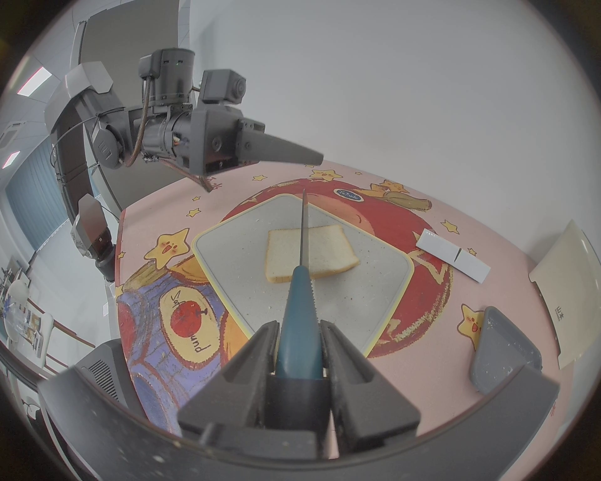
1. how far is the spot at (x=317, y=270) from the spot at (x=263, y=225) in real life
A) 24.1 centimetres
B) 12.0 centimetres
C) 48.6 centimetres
B
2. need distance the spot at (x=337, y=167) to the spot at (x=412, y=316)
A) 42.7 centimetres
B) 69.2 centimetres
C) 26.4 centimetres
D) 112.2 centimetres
A
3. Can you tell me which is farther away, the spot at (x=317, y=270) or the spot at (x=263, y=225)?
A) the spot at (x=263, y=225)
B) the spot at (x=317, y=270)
A
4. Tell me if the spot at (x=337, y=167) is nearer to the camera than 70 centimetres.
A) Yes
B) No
A
